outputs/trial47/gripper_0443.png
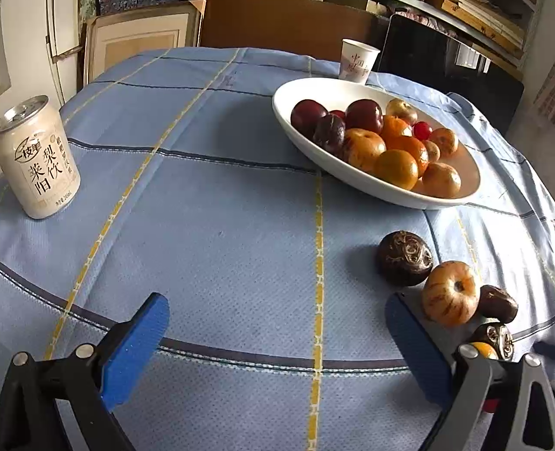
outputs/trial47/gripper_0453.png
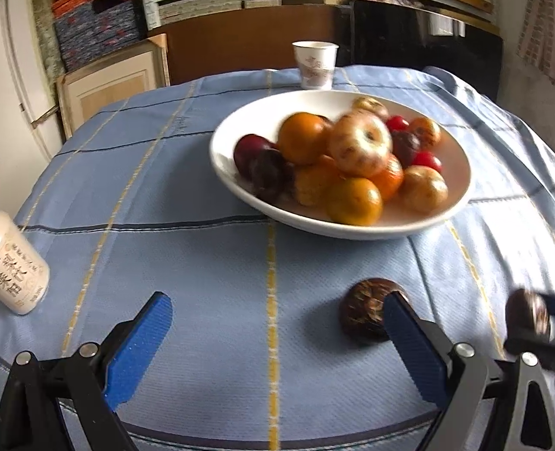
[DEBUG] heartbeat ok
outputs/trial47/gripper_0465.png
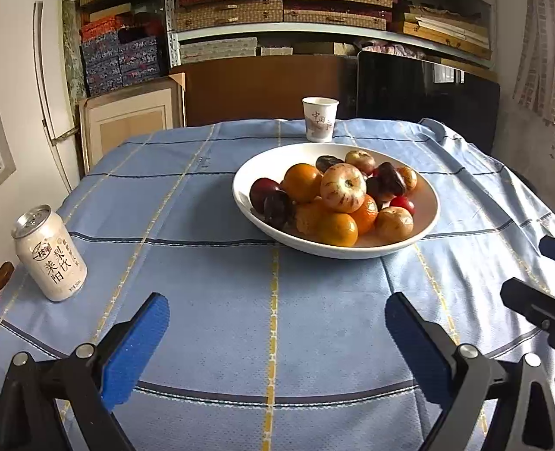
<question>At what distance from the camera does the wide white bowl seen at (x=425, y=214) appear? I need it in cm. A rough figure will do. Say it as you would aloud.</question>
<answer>twenty-eight centimetres</answer>
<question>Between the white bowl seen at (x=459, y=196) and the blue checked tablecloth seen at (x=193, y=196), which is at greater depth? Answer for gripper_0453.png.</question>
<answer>the blue checked tablecloth</answer>
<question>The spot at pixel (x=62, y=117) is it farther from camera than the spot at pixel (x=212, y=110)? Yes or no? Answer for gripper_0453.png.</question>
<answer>yes</answer>
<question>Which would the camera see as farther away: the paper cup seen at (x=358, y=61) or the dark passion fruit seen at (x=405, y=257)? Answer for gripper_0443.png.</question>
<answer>the paper cup</answer>
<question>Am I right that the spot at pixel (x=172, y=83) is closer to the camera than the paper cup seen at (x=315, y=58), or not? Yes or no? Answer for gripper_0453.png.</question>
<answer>no</answer>
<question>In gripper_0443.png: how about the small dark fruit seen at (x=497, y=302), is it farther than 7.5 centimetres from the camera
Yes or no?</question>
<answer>yes</answer>
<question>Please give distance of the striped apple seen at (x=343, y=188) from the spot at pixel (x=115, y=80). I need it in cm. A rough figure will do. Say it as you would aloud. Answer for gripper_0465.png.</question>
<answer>one hundred fifty-seven centimetres</answer>
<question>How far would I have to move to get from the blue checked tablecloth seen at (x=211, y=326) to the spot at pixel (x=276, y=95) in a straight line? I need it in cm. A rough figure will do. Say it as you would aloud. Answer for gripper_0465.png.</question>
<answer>one hundred twenty-four centimetres</answer>
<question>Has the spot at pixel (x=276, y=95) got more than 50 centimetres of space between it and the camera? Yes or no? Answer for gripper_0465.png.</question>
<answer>yes</answer>
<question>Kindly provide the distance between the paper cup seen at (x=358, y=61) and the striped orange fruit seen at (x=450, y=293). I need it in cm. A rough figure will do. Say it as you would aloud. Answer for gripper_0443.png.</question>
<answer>forty-three centimetres</answer>
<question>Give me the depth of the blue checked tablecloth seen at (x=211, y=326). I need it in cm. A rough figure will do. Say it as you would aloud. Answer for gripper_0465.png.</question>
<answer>twenty centimetres</answer>
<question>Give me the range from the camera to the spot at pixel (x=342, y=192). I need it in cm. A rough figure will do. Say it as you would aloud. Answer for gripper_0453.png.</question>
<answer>sixteen centimetres</answer>
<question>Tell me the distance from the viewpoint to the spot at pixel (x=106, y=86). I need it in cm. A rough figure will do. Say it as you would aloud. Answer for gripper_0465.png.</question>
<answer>one hundred sixteen centimetres</answer>
